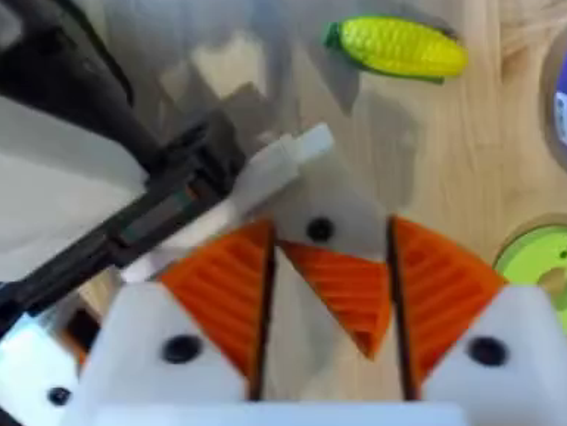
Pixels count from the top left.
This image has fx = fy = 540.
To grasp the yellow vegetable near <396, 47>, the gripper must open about 3.4 centimetres.
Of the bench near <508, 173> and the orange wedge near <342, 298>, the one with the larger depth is the bench.
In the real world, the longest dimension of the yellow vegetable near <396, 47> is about 9.0 centimetres.
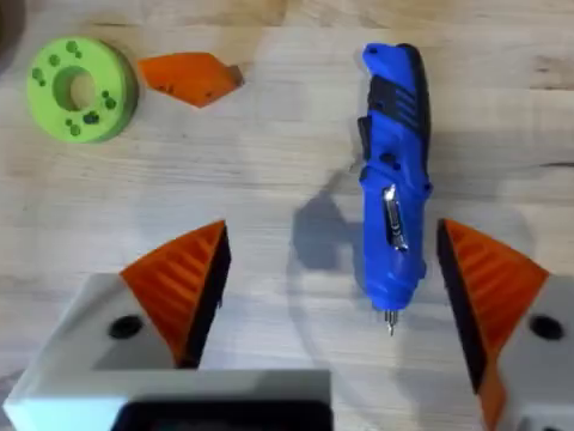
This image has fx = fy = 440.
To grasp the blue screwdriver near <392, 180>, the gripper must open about 5.3 centimetres.
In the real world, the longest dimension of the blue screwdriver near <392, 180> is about 20.0 centimetres.
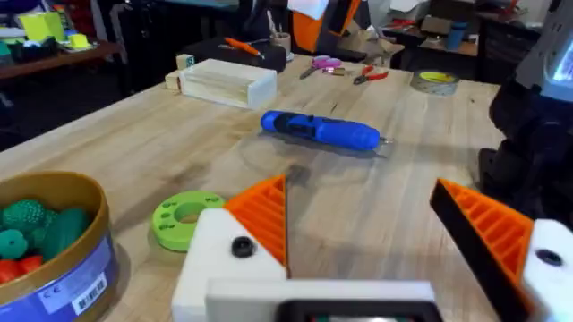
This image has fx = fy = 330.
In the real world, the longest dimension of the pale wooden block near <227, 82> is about 21.4 centimetres.
